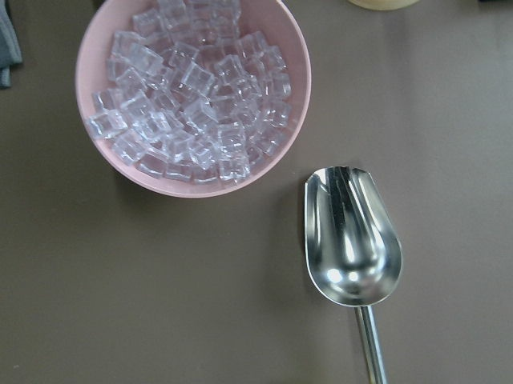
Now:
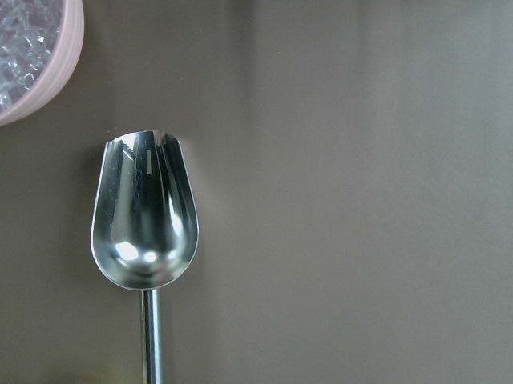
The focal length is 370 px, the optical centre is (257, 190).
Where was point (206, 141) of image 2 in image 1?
[380, 169]
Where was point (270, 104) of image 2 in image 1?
[431, 131]
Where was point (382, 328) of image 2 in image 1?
out of view
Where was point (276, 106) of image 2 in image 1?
[436, 133]
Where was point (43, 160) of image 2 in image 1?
[241, 203]
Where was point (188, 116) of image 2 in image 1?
[363, 150]
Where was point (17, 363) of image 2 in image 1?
out of view
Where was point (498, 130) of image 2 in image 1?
out of view
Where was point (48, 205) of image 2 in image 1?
[248, 242]
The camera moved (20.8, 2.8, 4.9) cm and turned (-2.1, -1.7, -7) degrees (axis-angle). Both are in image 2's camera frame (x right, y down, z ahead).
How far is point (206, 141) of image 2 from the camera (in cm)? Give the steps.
Same point in image 1: (380, 169)
Lens distortion: small
With the camera's turn undone = (380, 169) rotated by (2.1, 1.7, 7) degrees = (395, 171)
Shift in x = 395 - 206 = 189 px
Pixels from centre = 395 - 257 = 138 px
Depth = (focal length * move right - pixels from centre * move ahead) / shift = (370 * 20.8 - 138 * 4.9) / 189 = (7696 - 676.2) / 189 = 7019.8 / 189 = 37.1 cm
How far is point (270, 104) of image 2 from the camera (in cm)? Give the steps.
Same point in image 1: (431, 131)
Lens distortion: small
With the camera's turn undone = (431, 131) rotated by (2.1, 1.7, 7) degrees = (452, 139)
Shift in x = 452 - 270 = 182 px
Pixels from centre = 452 - 257 = 195 px
Depth = (focal length * move right - pixels from centre * move ahead) / shift = (370 * 20.8 - 195 * 4.9) / 182 = (7696 - 955.5) / 182 = 6740.5 / 182 = 37.0 cm
